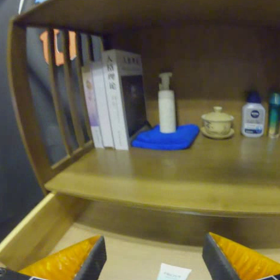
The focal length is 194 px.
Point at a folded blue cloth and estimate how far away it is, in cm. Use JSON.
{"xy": [166, 137], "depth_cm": 45.8}
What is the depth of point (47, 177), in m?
0.344
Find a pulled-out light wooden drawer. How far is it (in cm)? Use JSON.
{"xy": [40, 225], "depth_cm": 28.9}
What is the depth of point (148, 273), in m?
0.267
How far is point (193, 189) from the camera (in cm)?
29.3
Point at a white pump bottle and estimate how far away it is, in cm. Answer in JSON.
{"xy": [166, 103], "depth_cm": 48.0}
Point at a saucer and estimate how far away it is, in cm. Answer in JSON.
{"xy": [218, 137], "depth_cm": 47.3}
